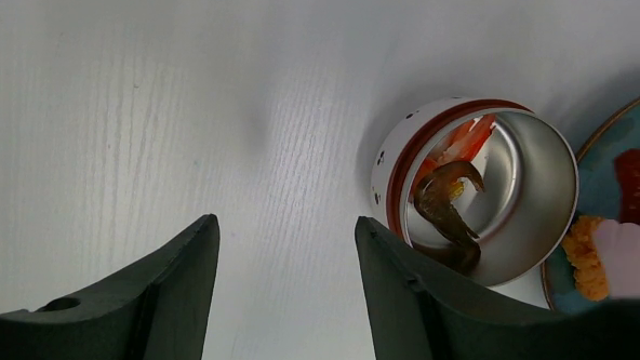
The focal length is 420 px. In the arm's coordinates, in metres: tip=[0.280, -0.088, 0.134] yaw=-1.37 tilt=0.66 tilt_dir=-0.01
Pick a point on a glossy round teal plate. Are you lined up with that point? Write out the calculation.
Glossy round teal plate: at (616, 136)
Going straight down, the gripper lands at: (260, 159)
Offset right in the picture ≈ 0.243 m
Offset up in the picture ≈ 0.016 m
Picture right, in the arm's axes = (cos(yaw), sin(yaw)) = (cos(-1.37), sin(-1.37)) = (0.199, -0.980)
Picture up, in the arm's axes = (-sin(yaw), cos(yaw)) = (0.980, 0.199)
Move = offset right × picture right + offset up × picture up = 0.243 × (0.199, -0.980) + 0.016 × (0.980, 0.199) = (0.064, -0.235) m
New position = tip + move = (0.280, -0.088) + (0.064, -0.235) = (0.344, -0.323) m
Length of the move = √(0.064² + (-0.235)²) = 0.244 m
Lined up (within 0.02 m)? 0.244 ≥ 0.02, so no
